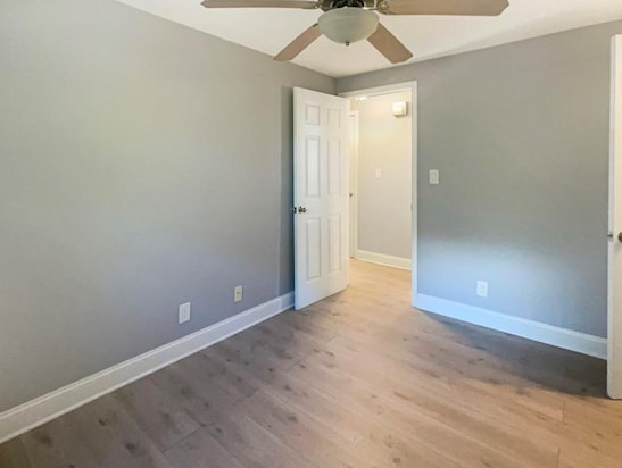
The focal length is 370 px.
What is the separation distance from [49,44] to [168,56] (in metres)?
0.67

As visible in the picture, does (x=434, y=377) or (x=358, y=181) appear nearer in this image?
(x=434, y=377)

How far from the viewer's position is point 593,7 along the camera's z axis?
220 centimetres

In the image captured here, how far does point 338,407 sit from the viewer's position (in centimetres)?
202

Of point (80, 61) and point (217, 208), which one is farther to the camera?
point (217, 208)

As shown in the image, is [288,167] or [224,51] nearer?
[224,51]

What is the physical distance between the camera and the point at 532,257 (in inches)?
111

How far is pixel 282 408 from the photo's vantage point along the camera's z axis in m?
2.00

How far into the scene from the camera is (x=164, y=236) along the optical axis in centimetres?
243

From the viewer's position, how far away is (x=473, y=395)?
212 centimetres

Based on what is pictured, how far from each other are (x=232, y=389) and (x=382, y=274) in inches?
114

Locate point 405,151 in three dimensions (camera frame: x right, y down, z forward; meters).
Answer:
(1.23, -1.07, 4.83)

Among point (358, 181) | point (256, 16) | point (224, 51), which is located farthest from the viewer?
point (358, 181)

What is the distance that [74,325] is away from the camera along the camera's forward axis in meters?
2.03

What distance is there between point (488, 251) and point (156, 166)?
8.54 feet

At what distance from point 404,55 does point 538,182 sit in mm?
1513

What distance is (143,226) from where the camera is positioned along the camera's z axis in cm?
232

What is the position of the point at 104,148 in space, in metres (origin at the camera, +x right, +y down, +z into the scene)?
(-1.17, -0.48, 2.10)

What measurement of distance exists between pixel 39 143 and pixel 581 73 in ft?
10.8

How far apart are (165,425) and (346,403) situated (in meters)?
0.97

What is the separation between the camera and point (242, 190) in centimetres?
295

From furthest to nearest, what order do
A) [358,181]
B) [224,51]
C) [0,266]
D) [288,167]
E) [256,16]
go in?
1. [358,181]
2. [288,167]
3. [224,51]
4. [256,16]
5. [0,266]

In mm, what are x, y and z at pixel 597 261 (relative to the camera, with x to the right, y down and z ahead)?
(1968, 194, 2534)
